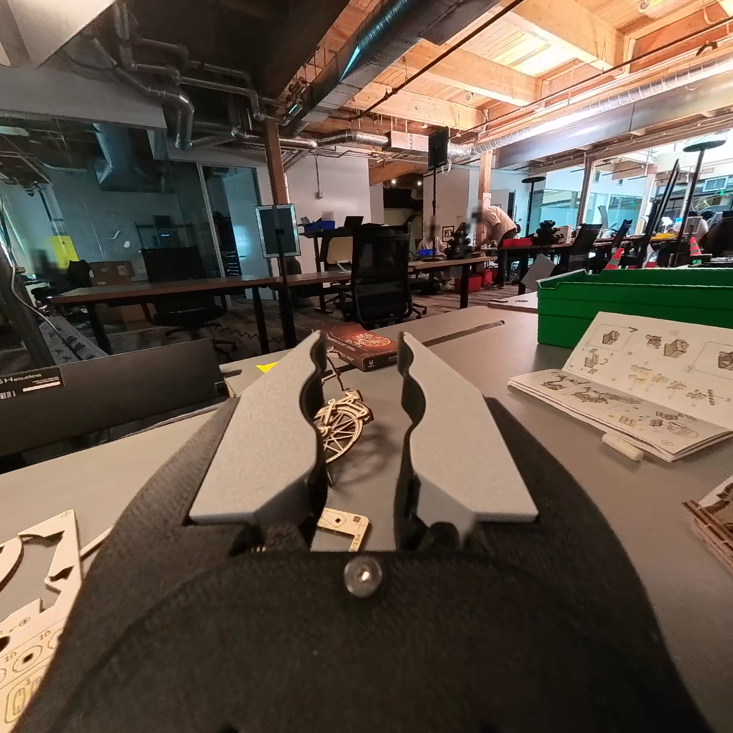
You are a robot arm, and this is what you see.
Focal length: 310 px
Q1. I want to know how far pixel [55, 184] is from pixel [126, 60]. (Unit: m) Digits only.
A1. 2.39

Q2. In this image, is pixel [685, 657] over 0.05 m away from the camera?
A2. yes

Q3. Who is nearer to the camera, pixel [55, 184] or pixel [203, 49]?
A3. pixel [203, 49]

